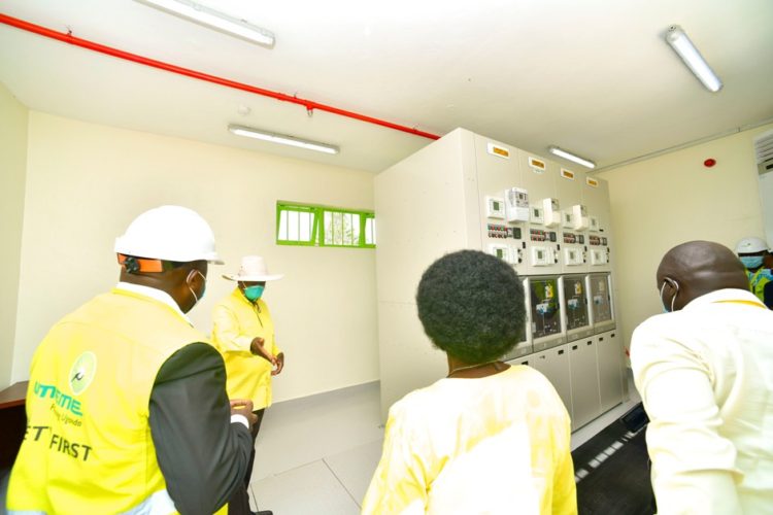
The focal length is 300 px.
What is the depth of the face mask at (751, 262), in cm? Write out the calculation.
Opposite edges: (740, 260), (763, 259)
Actual size ≈ 21.4 cm
Size in the image = √((763 - 740)² + (260 - 259)²) = 23 px
Depth = focal length · actual size / size in the image = 300 · 21.4 / 23 = 279.1 cm
